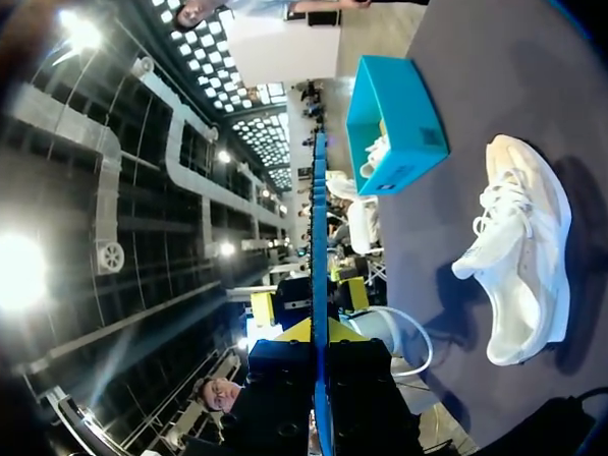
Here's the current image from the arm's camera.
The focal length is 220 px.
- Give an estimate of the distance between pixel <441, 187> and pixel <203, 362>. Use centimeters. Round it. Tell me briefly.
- The distance of pixel <441, 187> from pixel <203, 362> is about 678 cm.
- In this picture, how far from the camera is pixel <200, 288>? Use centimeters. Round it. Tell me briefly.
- Pixel <200, 288> appears at a camera distance of 554 cm.
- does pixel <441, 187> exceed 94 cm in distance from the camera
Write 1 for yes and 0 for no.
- 0
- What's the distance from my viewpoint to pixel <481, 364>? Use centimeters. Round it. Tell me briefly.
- Seen from the camera, pixel <481, 364> lies at a depth of 24 cm.
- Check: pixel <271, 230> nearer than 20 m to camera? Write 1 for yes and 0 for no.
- 1
